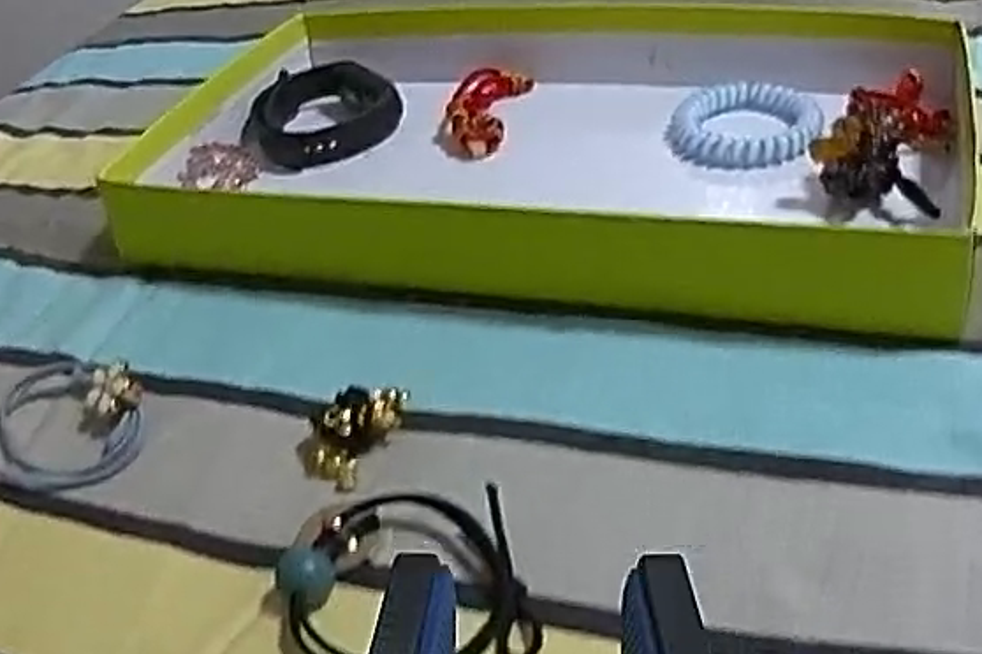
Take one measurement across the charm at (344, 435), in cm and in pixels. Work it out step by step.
True span ≈ 2.7 cm
Edge pixels: (314, 476), (380, 389)
Span in the image = √((380 - 314)² + (476 - 389)²) = 109 px
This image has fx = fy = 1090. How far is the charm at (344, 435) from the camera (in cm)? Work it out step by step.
Distance = focal length × true span / span in the image = 1090 × 2.7 / 109 = 27.0 cm
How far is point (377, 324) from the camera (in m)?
0.315
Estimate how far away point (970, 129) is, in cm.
30.5
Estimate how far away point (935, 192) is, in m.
0.334
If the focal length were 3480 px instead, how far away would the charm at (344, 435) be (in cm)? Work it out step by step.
Distance = focal length × true span / span in the image = 3480 × 2.7 / 109 = 86.2 cm
